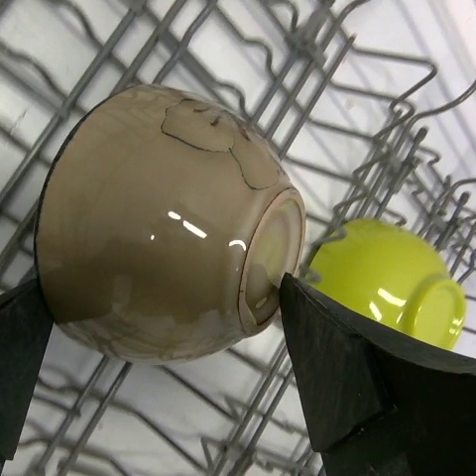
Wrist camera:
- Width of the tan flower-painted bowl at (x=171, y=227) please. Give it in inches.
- roughly 3.4 in
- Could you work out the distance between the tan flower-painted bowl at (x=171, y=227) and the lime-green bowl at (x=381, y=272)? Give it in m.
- About 0.173 m.
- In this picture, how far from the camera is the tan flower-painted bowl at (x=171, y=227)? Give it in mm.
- I'd say 111 mm.
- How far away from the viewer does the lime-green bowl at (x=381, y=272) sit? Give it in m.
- I'd estimate 0.230 m.
